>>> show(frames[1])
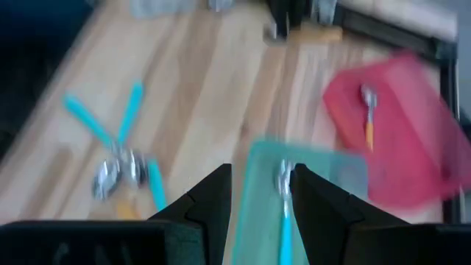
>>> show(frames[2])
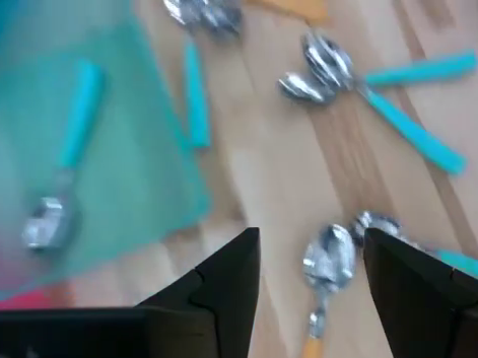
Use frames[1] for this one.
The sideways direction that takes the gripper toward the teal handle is left.
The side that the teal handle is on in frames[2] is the right.
